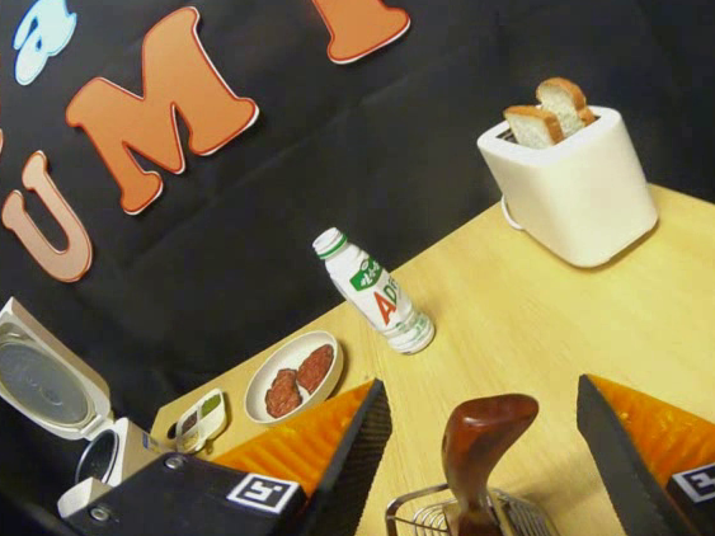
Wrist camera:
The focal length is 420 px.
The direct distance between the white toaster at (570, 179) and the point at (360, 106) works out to 438 millimeters.
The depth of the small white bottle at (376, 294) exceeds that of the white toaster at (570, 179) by 133 millimeters.
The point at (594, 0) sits 506 millimeters from the camera.
